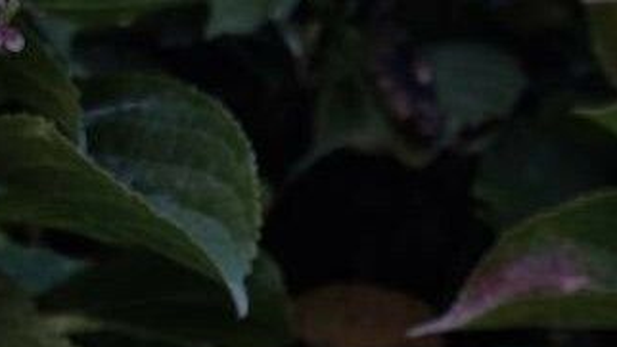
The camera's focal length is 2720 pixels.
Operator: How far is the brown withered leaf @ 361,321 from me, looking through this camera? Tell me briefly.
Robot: About 36.1 in from the camera.
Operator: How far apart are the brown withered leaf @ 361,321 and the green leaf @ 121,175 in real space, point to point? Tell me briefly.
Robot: Looks like 8.1 in.
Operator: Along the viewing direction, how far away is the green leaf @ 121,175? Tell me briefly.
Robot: Its depth is about 28.7 in.
